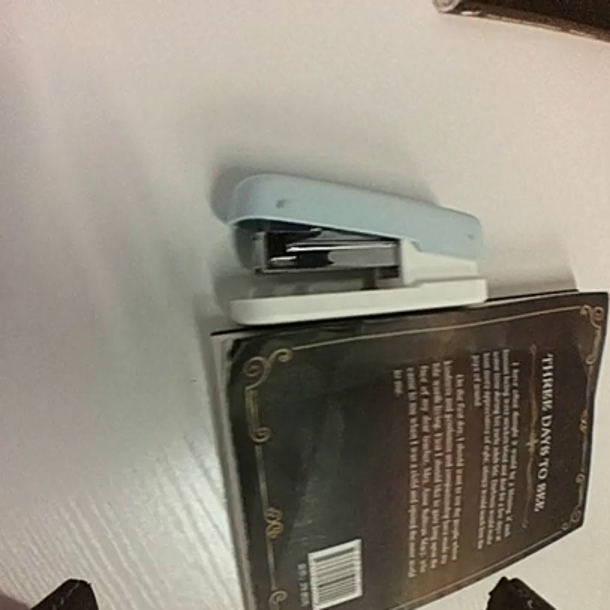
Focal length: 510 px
[request] From the camera's view, which way should the gripper move to reach the dark book: right or left?
[reply] right
[request] Which way does the dark book travel if it's shoved outward, away from the photo's middle, right or left?
[reply] right
[request] Reading the photo row by row from the top, which of the pale blue stapler or the dark book would you reach first?
[reply] the pale blue stapler
